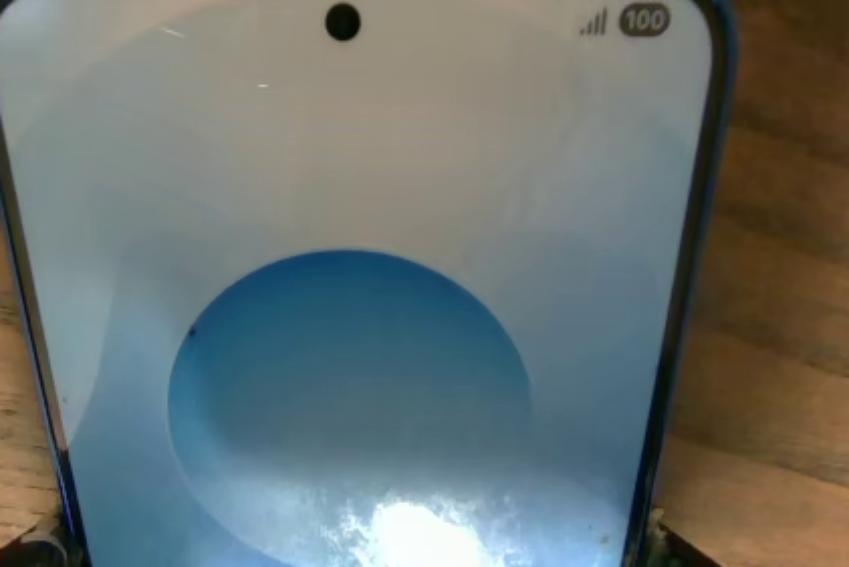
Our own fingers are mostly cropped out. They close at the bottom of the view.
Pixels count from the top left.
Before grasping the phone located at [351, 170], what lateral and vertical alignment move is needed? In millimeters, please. 0 mm left, 57 mm up
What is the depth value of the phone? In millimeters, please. ~70 mm
